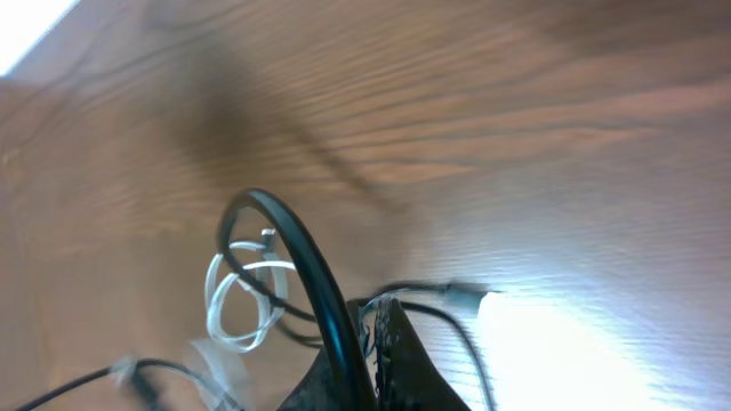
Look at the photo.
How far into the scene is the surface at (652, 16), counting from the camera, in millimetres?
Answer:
203 mm or so.
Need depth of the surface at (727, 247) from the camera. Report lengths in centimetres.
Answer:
Depth: 19.8 cm.
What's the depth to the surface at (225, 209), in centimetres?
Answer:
It's 40.0 cm away.
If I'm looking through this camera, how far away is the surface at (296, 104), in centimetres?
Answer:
Roughly 33.5 cm from the viewpoint.
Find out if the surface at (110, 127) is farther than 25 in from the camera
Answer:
No.
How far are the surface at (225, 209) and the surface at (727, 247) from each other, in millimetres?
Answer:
It's about 400 mm.
